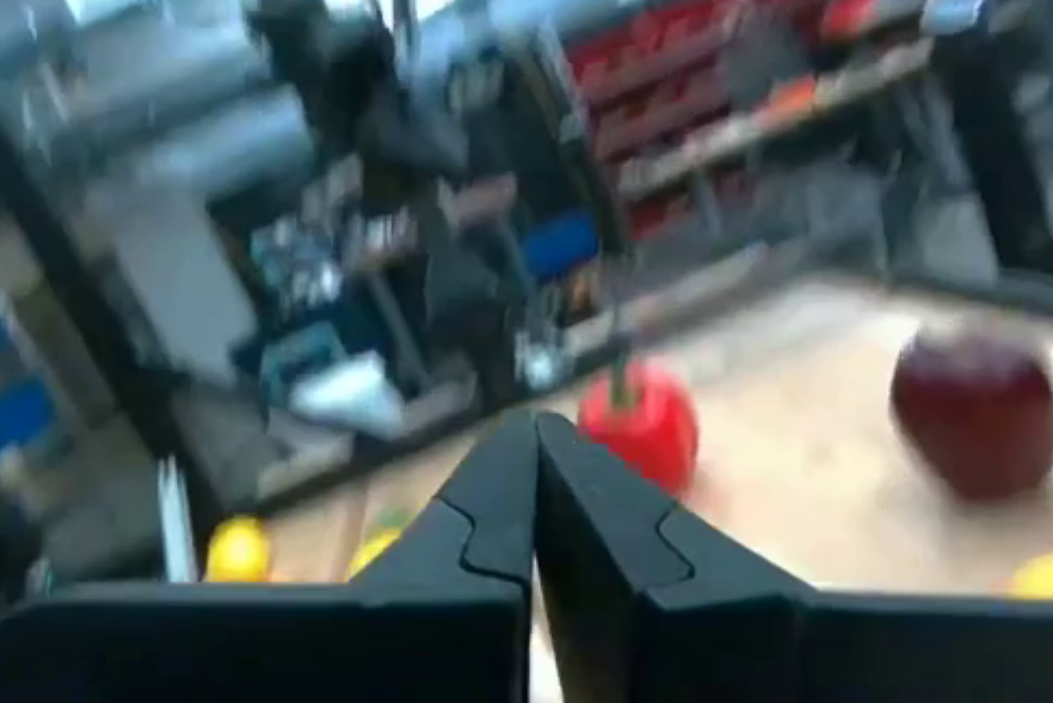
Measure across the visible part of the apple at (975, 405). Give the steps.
Physical size ≈ 8.7 cm
Endpoints: (975, 327), (975, 500)
Size in the image = 500 - 327 = 173 px
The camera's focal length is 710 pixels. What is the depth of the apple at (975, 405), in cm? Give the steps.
Distance from the camera = focal length · physical size / size in the image = 710 · 8.7 / 173 = 35.7 cm
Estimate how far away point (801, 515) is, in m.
0.406
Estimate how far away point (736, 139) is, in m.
3.504
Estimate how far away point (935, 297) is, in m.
0.585
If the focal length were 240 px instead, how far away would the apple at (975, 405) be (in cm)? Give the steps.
Distance from the camera = focal length · physical size / size in the image = 240 · 8.7 / 173 = 12.1 cm
